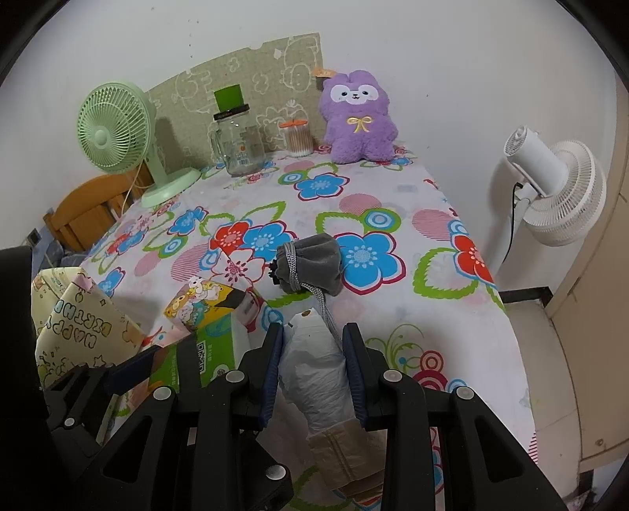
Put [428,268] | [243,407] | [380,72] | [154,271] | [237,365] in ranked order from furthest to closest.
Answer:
[380,72] → [154,271] → [428,268] → [237,365] → [243,407]

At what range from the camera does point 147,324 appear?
20.8 cm

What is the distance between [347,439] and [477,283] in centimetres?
17.4

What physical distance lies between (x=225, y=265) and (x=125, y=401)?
0.591ft

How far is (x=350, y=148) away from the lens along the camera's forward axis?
38.4 cm

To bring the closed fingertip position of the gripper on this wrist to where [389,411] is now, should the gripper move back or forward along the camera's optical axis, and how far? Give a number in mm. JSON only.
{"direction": "back", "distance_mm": 64}

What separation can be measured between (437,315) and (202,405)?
0.557ft

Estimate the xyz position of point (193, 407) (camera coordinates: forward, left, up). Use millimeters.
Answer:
(64, 40, -46)

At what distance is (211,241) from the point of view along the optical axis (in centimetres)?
29.1

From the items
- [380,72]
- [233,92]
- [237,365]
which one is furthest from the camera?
[380,72]

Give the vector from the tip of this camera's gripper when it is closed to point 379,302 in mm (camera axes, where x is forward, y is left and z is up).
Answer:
(59, -53, 10)

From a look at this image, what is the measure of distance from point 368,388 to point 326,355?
0.034m

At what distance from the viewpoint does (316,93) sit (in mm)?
436

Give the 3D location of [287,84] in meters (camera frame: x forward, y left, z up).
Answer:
(0.423, 0.054, 0.413)

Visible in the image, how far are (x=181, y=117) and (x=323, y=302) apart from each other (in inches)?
24.35

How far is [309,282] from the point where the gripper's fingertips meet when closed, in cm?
6.4

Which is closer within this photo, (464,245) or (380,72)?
(464,245)

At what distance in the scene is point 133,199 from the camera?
0.657 meters

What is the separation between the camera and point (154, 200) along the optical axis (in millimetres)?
453

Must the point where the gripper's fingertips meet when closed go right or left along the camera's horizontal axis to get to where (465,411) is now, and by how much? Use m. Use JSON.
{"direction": "right", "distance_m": 0.047}

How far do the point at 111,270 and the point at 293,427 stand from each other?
1.241 ft

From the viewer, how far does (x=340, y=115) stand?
1.211 ft

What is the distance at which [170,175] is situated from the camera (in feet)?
1.737

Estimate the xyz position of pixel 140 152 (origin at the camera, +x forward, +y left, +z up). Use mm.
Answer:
(360, 352, 239)

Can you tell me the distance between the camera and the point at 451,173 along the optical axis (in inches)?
20.67

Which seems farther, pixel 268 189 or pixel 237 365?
pixel 268 189
